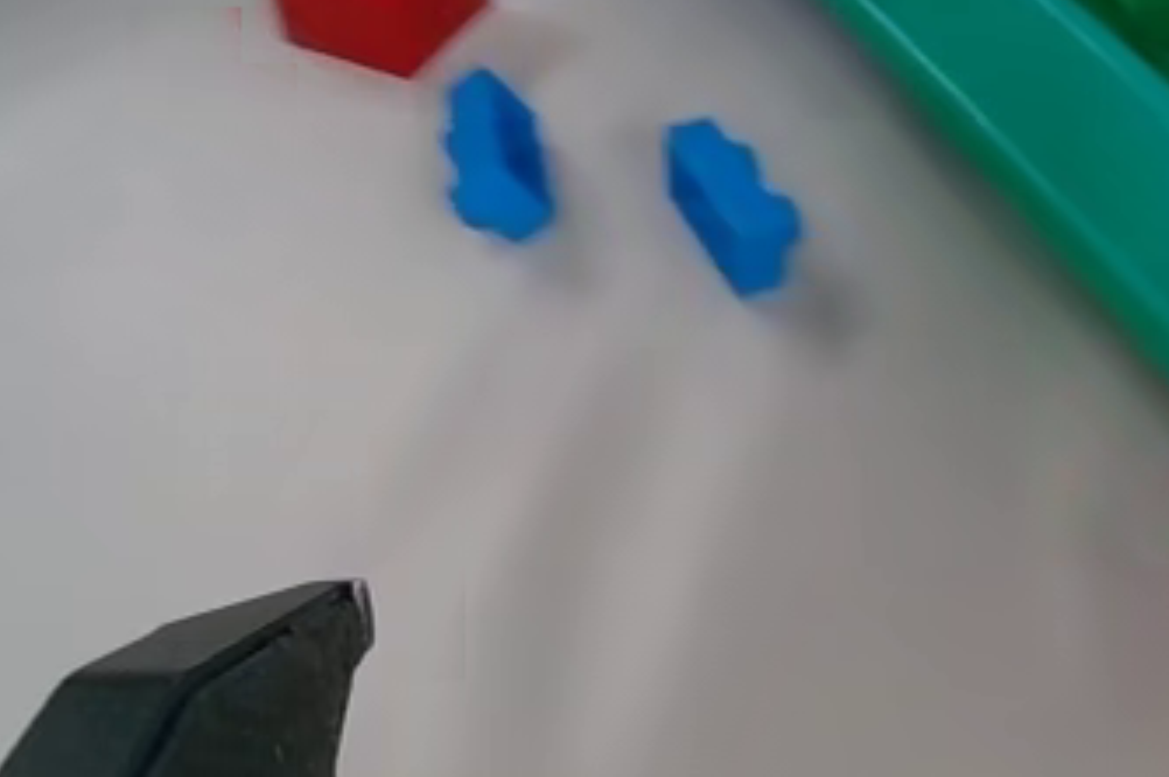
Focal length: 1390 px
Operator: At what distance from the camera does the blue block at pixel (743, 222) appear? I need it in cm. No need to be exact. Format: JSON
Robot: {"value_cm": 23}
